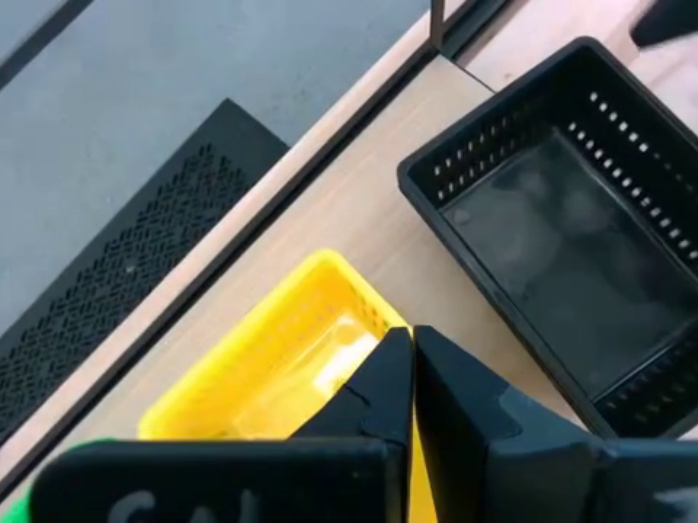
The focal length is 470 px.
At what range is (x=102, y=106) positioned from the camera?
1423 mm

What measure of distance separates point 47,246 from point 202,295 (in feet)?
4.197

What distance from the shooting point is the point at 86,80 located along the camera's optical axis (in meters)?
1.455

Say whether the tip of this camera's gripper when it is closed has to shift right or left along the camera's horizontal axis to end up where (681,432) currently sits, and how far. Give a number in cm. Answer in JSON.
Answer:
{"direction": "right", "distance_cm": 11.1}

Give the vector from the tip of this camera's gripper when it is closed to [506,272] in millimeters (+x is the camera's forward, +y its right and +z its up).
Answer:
(157, 76, 14)

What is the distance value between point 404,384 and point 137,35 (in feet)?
5.559

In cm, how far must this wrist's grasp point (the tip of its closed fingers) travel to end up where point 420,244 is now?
17.4

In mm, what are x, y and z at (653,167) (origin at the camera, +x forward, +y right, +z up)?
(234, 156, 48)

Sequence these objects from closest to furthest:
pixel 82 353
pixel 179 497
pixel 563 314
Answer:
pixel 179 497, pixel 563 314, pixel 82 353

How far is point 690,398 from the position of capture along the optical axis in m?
0.179

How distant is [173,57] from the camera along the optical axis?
4.675 feet

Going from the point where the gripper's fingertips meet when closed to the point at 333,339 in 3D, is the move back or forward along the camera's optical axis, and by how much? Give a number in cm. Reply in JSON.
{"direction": "forward", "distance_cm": 14.6}

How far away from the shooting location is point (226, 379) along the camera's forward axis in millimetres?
213

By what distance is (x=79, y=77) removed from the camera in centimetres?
146.2

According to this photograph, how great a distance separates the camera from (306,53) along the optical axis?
135.8 centimetres

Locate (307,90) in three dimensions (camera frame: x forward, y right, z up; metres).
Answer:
(1.329, -0.115, 0.479)

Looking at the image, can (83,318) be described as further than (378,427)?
Yes

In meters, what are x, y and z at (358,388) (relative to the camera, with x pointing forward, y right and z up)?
(0.073, 0.002, -0.020)

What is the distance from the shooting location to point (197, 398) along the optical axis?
205 mm

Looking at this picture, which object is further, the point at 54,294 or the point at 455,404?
the point at 54,294

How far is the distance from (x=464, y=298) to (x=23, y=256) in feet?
4.806

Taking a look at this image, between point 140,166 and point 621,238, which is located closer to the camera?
point 621,238

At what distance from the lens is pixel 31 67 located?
1.500 metres

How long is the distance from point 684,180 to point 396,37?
1.251m

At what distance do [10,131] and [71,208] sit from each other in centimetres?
35.6

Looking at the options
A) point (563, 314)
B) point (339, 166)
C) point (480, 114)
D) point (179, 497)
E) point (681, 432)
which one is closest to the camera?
point (179, 497)

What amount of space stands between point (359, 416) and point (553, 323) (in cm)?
22.2
